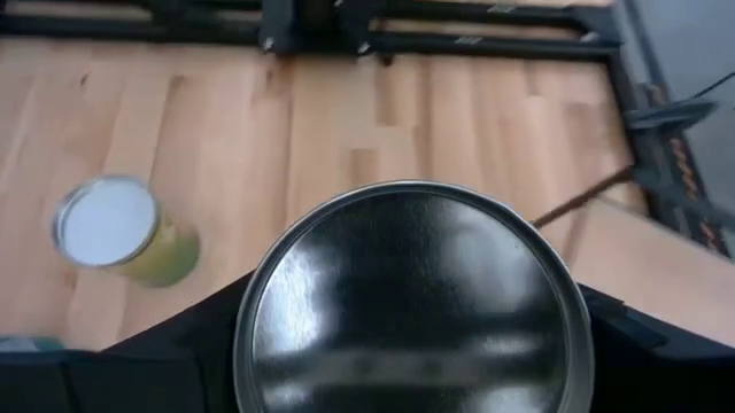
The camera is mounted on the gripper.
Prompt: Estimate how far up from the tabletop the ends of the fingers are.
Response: roughly 246 millimeters

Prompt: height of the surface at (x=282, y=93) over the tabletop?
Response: roughly 0 millimeters

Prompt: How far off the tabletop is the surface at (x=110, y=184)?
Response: roughly 96 millimeters

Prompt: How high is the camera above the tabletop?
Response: roughly 354 millimeters

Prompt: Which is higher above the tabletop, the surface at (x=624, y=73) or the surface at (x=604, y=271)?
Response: the surface at (x=604, y=271)

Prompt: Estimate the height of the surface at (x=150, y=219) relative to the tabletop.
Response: roughly 96 millimeters

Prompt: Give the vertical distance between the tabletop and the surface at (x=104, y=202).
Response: roughly 96 millimeters

